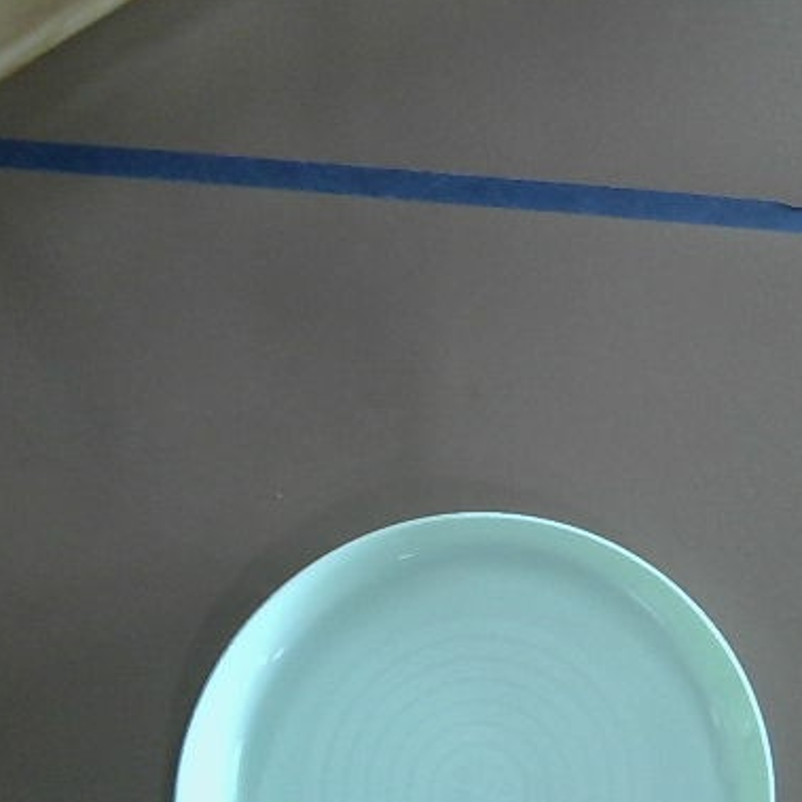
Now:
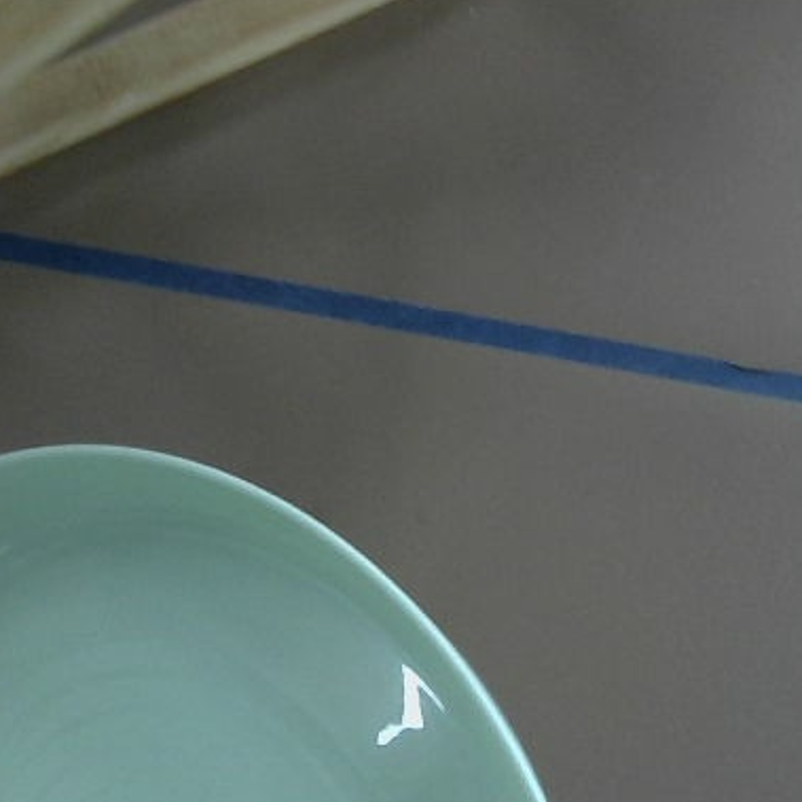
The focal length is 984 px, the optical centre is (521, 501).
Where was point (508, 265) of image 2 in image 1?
[540, 119]
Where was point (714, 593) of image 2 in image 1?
[776, 443]
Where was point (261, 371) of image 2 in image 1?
[297, 260]
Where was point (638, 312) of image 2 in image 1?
[679, 157]
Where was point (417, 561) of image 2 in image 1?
[479, 440]
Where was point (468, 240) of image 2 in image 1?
[495, 96]
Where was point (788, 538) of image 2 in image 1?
out of view
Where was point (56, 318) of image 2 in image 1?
[79, 225]
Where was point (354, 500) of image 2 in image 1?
[409, 384]
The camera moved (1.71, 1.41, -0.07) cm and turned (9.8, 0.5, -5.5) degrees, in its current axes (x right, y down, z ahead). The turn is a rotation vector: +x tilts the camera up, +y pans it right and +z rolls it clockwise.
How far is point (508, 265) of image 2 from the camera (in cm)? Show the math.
Match in image 1: (540, 119)
Lens distortion: small
Without the rotation = (540, 119) rotated by (-9.8, -0.5, 5.5) degrees = (558, 305)
Disparity in x = 558 - 508 = 50 px
Pixels from centre = 558 - 521 = 37 px
Depth = (focal length * move right - pixels from centre * move ahead) / disparity = (984 * 1.71 - 37 * (-0.07)) / 50 = (1682.64 - (-2.59)) / 50 = 1685.23 / 50 = 33.7 cm
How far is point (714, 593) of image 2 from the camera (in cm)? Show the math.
Match in image 1: (776, 443)
Lens distortion: small
Without the rotation = (776, 443) rotated by (-9.8, -0.5, 5.5) degrees = (765, 636)
Disparity in x = 765 - 714 = 51 px
Pixels from centre = 765 - 521 = 244 px
Depth = (focal length * move right - pixels from centre * move ahead) / disparity = (984 * 1.71 - 244 * (-0.07)) / 51 = (1682.64 - (-17.08)) / 51 = 1699.72 / 51 = 33.3 cm
